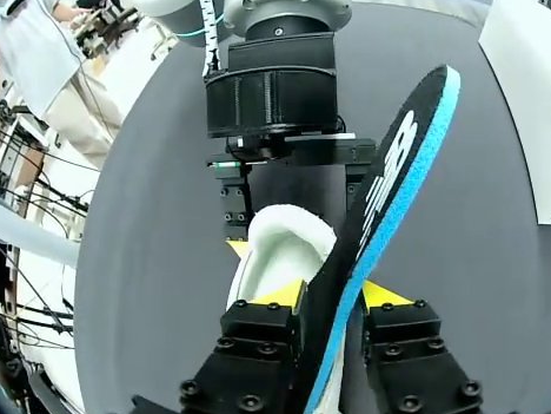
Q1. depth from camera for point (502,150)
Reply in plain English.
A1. Measured from the camera, point (502,150) is 20.8 centimeters away.

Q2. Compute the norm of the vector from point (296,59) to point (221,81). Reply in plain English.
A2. In the real scene, point (296,59) and point (221,81) are separated by 5.5 centimeters, point to point.

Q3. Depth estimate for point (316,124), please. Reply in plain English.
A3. Point (316,124) lies at roughly 10.1 centimeters from the camera.

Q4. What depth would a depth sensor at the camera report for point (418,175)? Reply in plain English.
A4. Relative to the camera, point (418,175) sits at a depth of 6.0 centimeters.

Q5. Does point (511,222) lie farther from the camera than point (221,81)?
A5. Yes.

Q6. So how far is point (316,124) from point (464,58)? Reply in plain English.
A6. A straight line from point (316,124) to point (464,58) would be 39.7 centimeters long.

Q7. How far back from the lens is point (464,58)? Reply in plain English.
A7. Point (464,58) appears at a camera distance of 26.8 centimeters.

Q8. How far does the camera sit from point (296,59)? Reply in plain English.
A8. Along the camera's viewing axis, point (296,59) is 12.4 centimeters out.

